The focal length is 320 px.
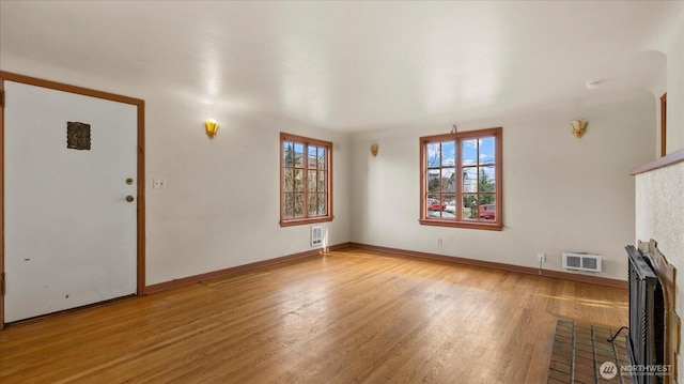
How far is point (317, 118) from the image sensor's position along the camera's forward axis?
4.95 m

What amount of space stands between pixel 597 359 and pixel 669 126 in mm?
1835

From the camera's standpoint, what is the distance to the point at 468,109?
432 centimetres

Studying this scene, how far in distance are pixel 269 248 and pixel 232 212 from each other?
2.87 ft

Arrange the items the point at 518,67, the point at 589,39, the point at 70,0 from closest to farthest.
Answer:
the point at 70,0
the point at 589,39
the point at 518,67

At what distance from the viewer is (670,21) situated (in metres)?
2.10

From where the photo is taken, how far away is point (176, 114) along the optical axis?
379 cm

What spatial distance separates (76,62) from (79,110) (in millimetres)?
492

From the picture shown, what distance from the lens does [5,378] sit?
1975 mm

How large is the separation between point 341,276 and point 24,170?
135 inches

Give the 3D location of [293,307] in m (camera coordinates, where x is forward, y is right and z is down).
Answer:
(3.15, -0.48, 1.15)

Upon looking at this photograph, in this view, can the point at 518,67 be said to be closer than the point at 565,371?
No

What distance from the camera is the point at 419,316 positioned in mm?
2932

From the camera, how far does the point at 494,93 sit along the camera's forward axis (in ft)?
12.0

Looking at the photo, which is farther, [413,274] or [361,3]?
[413,274]

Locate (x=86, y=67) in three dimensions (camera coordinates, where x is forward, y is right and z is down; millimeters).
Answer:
(2924, -2366, -1146)

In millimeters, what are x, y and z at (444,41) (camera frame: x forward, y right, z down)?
(2363, 762, -1126)

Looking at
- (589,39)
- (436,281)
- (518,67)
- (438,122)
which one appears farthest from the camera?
(438,122)

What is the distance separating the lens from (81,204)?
3.09 metres

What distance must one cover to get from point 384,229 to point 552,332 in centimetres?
355

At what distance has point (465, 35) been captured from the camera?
7.48 ft

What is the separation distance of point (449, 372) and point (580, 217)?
3.28 metres
